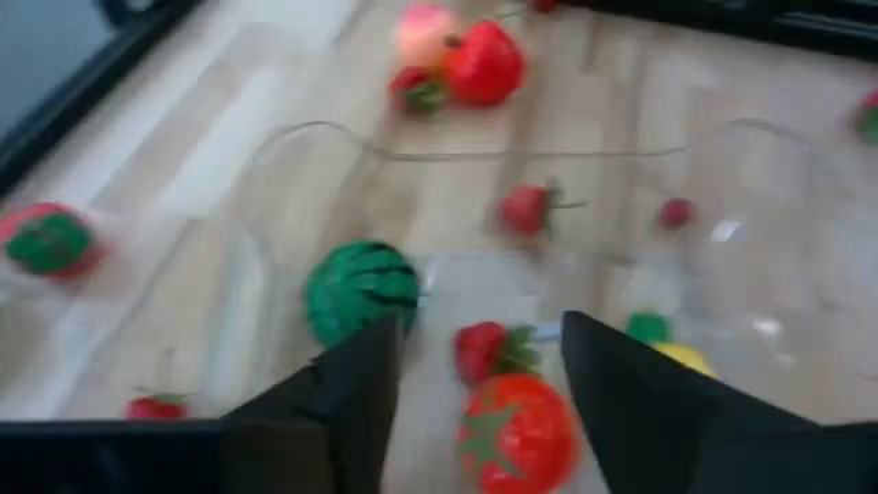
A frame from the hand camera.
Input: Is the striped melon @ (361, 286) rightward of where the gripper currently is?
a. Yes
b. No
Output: b. No
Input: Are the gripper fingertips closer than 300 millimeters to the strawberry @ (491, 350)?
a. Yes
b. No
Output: a. Yes
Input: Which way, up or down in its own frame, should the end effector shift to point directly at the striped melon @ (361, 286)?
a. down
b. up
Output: a. down
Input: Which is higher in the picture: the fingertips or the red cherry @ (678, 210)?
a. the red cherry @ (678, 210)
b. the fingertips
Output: a. the red cherry @ (678, 210)
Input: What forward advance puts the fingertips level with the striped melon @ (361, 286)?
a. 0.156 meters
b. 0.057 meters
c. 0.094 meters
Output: c. 0.094 meters
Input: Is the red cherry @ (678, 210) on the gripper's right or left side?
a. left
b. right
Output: b. right
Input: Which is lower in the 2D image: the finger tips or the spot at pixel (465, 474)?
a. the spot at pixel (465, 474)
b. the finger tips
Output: a. the spot at pixel (465, 474)
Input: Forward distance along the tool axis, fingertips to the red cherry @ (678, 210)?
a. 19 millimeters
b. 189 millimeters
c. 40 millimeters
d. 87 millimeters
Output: b. 189 millimeters
